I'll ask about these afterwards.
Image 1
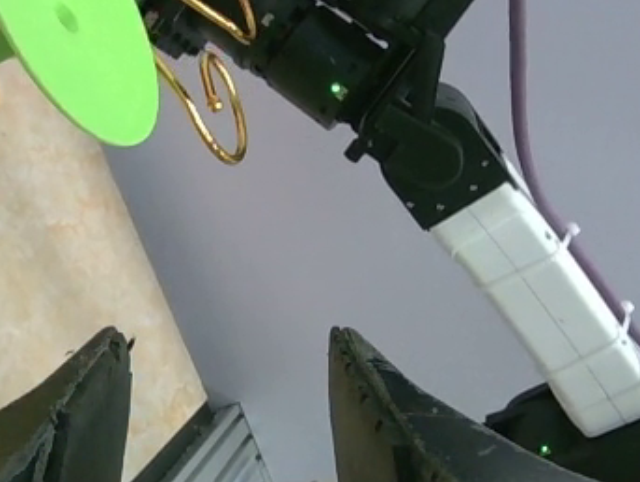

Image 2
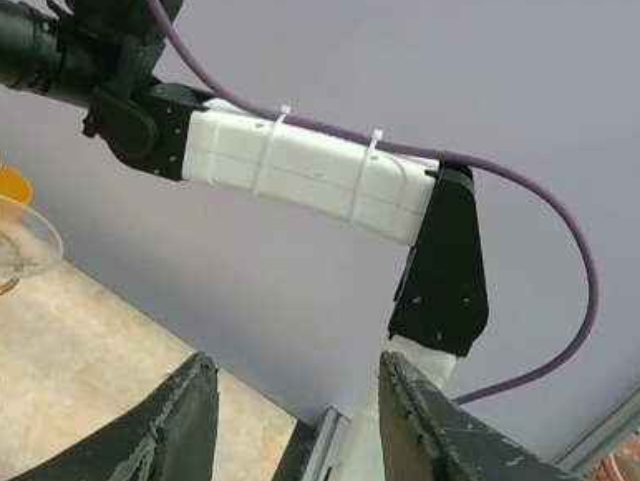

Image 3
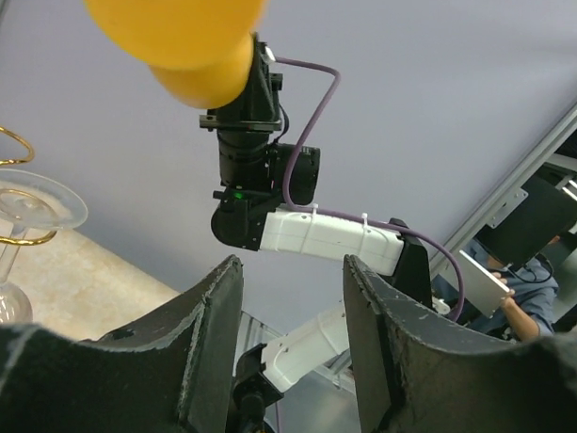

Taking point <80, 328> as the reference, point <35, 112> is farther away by 16.4 centimeters.
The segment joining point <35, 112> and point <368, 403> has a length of 89.6 centimeters.
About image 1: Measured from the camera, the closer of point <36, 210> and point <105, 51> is point <105, 51>.
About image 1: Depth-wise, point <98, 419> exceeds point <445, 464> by 2.6 centimeters.
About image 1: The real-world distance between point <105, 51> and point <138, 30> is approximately 2.9 centimeters.
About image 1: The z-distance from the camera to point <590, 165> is 78.0 centimeters.
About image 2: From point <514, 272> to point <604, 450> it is 26.7 centimeters.
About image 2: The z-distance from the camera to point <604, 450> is 82.7 centimeters.
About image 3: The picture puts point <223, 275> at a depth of 11.9 centimeters.
